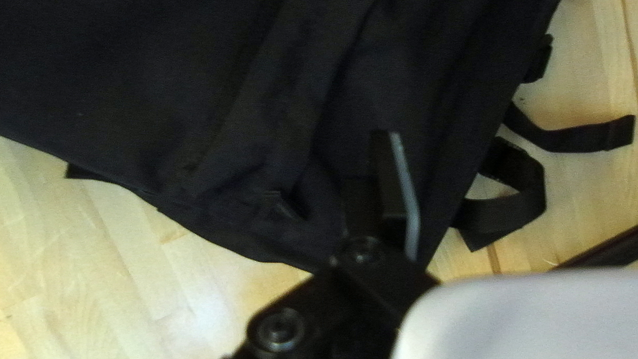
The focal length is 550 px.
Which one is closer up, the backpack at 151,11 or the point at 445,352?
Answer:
The point at 445,352
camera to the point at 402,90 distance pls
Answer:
0.353 meters
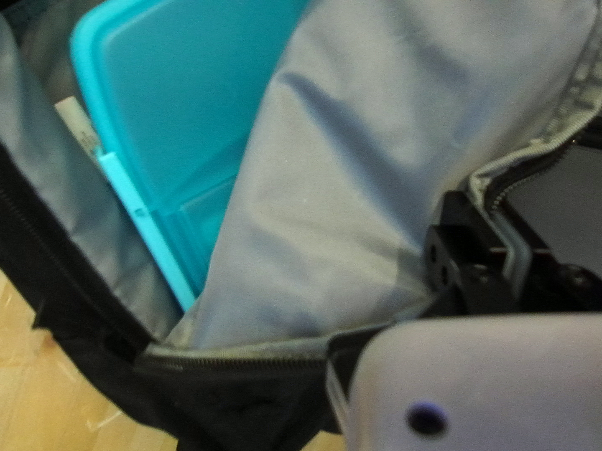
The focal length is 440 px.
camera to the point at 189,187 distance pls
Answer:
0.192 meters
